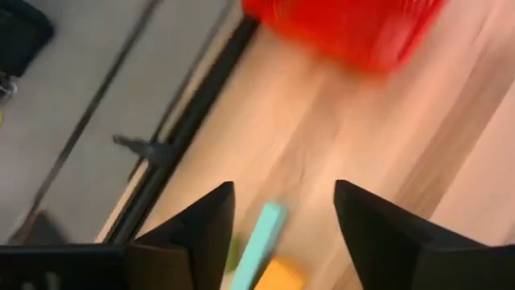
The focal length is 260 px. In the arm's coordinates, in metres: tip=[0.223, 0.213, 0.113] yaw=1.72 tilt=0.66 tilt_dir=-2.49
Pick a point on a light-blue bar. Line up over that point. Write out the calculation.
Light-blue bar: pixel (262, 235)
Going straight down, the gripper lands at: (323, 198)
Offset right in the picture ~ -0.045 m
Offset up in the picture ~ -0.030 m
Picture right, in the arm's axes = (cos(yaw), sin(yaw)) = (cos(1.72), sin(1.72)) = (-0.149, 0.989)
Picture up, in the arm's axes = (-sin(yaw), cos(yaw)) = (-0.989, -0.149)
Move = offset right * picture right + offset up * picture up = -0.045 * (-0.149, 0.989) + (-0.030) * (-0.989, -0.149) = (0.036, -0.040) m
Goal = tip + move = (0.223, 0.213) + (0.036, -0.040) = (0.259, 0.173) m
Distance to move = sqrt(0.036**2 + (-0.040)**2) = 0.054 m
Lined up before the move (within 0.02 m)? 0.054 >= 0.02, so no
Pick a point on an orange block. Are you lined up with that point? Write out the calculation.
Orange block: pixel (278, 275)
Going straight down, the gripper lands at: (323, 198)
Offset right in the picture ~ -0.039 m
Offset up in the picture ~ -0.064 m
Picture right, in the arm's axes = (cos(yaw), sin(yaw)) = (cos(1.72), sin(1.72)) = (-0.149, 0.989)
Picture up, in the arm's axes = (-sin(yaw), cos(yaw)) = (-0.989, -0.149)
Move = offset right * picture right + offset up * picture up = -0.039 * (-0.149, 0.989) + (-0.064) * (-0.989, -0.149) = (0.069, -0.029) m
Goal = tip + move = (0.223, 0.213) + (0.069, -0.029) = (0.292, 0.184) m
Distance to move = sqrt(0.069**2 + (-0.029)**2) = 0.075 m
Lined up (within 0.02 m)? 0.075 >= 0.02, so no
